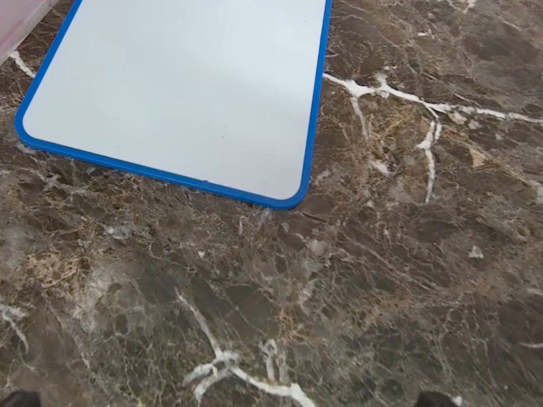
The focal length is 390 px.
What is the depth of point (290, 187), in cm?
27.3
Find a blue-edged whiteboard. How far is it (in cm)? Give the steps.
Location: (182, 39)
Edge pixels: (70, 9), (323, 73)
Size in the image = √((323 - 70)² + (73 - 9)²) = 261 px
Physical size ≈ 21.3 cm
Distance from the camera = focal length × physical size / size in the image = 390 × 21.3 / 261 = 31.8 cm
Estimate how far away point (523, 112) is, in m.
0.325
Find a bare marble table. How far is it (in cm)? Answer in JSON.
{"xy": [528, 235], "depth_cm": 27.8}
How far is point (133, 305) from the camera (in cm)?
23.6
